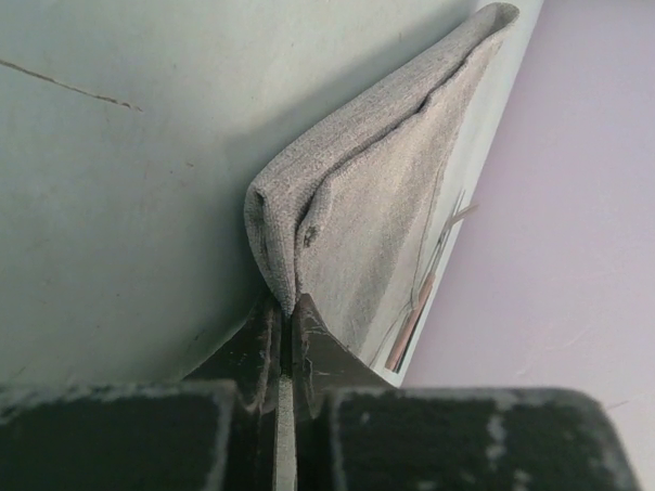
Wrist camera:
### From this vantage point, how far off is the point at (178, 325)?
It's roughly 11.0cm from the lens.

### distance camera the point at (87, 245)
Depth: 7.6cm.

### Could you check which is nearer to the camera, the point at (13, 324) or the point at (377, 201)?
The point at (13, 324) is in front.

